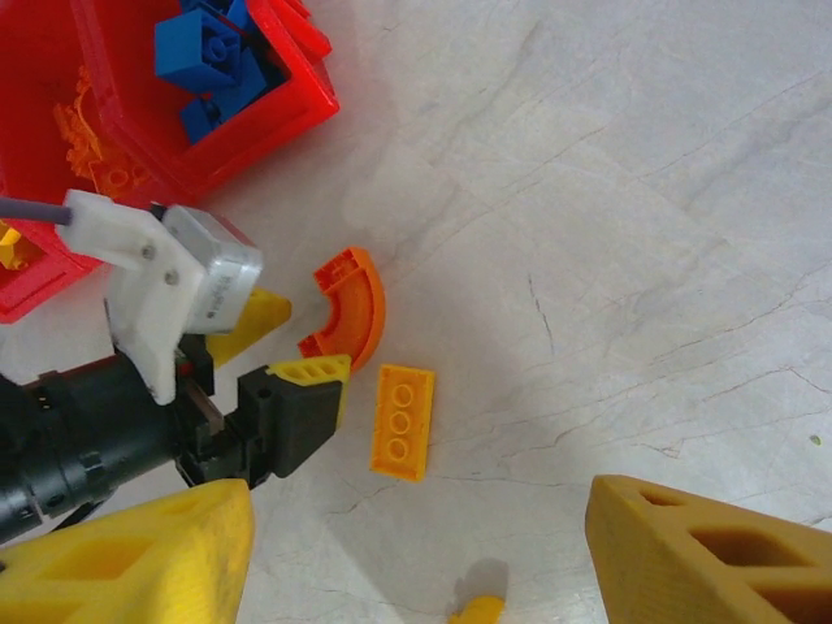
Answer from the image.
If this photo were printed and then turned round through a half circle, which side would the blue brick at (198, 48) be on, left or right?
Right.

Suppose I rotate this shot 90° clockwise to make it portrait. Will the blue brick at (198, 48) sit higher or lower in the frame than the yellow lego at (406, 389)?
Higher.

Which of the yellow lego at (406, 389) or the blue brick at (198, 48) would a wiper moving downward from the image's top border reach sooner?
The blue brick.

